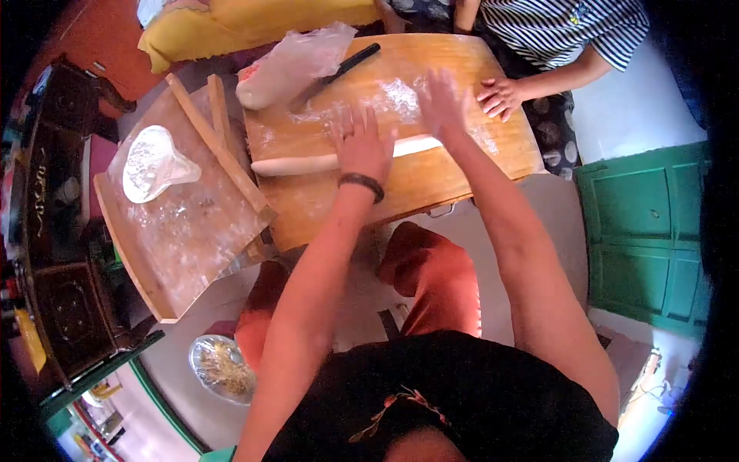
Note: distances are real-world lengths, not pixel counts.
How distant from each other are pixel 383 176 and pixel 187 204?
1.092ft

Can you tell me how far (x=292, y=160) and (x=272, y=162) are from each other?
39 mm

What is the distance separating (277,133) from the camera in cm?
43.3

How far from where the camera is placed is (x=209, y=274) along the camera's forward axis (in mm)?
334

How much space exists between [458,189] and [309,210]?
0.323 meters

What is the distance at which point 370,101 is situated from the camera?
0.444 meters

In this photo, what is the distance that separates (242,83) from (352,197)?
342mm

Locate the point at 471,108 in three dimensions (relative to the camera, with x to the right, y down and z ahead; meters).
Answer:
(0.273, -0.287, 0.461)

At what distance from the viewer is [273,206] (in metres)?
0.427

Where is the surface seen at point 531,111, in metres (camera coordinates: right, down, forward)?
(0.493, -0.333, 0.473)

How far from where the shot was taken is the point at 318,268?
0.925ft

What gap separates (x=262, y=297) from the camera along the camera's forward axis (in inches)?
17.20

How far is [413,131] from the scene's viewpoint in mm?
447

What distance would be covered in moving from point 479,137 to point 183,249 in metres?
0.640

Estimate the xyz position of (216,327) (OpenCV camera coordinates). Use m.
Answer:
(-0.453, 0.317, 0.628)

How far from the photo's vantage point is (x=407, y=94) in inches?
17.66

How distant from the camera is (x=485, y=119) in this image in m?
0.465
